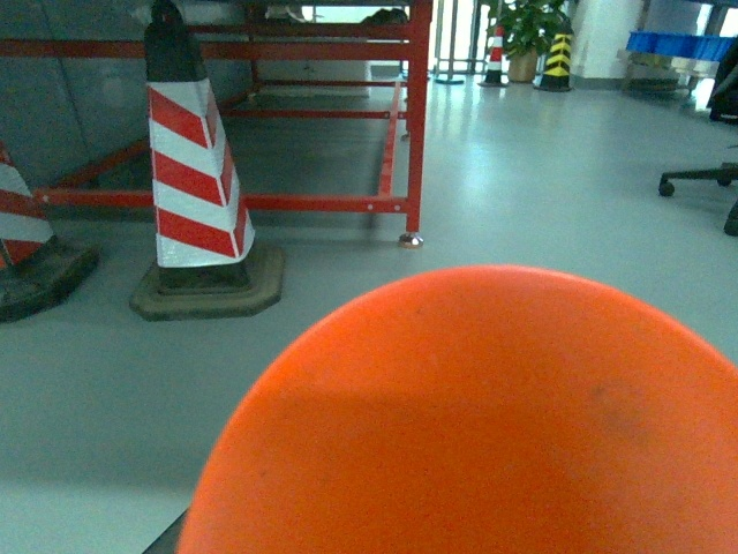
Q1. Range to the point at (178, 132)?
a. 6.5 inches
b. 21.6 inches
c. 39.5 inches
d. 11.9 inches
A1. c

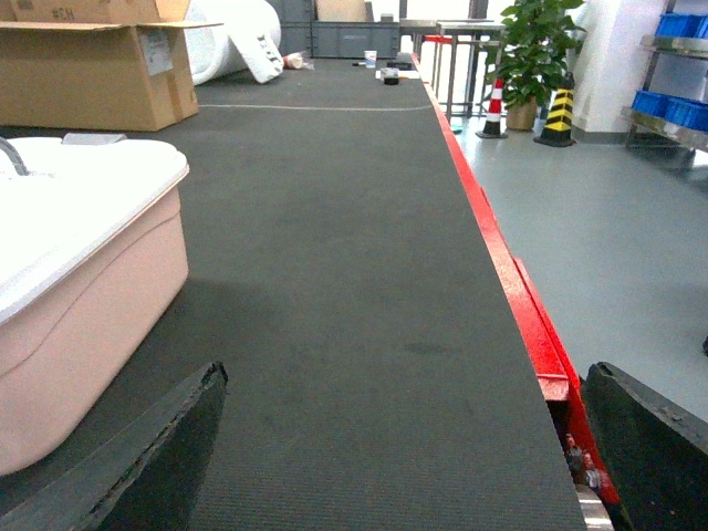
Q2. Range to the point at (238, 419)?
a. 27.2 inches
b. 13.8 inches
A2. b

